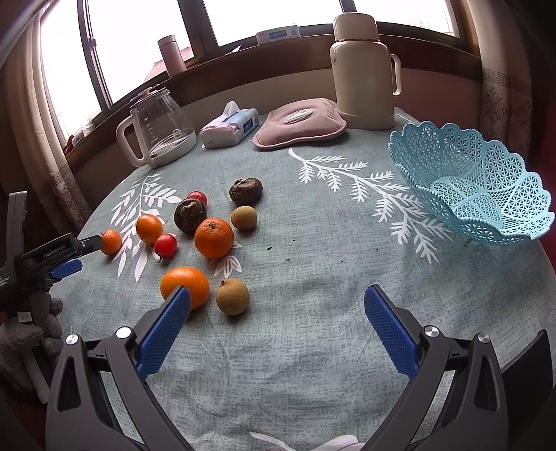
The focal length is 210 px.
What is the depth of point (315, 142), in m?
0.333
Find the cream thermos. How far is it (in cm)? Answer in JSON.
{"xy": [363, 73], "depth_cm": 28.5}
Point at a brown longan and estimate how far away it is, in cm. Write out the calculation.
Location: (233, 297)
Edges: (215, 296), (250, 296)
Size in the image = 250 - 215 = 35 px
Physical size ~ 2.6 cm
Distance from the camera = focal length * physical size / size in the image = 210 * 2.6 / 35 = 15.6 cm
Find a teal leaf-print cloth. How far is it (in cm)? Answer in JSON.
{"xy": [313, 243], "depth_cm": 19.0}
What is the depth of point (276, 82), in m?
0.528
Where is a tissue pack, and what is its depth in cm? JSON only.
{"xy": [229, 128], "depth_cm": 39.7}
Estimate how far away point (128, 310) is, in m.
0.172
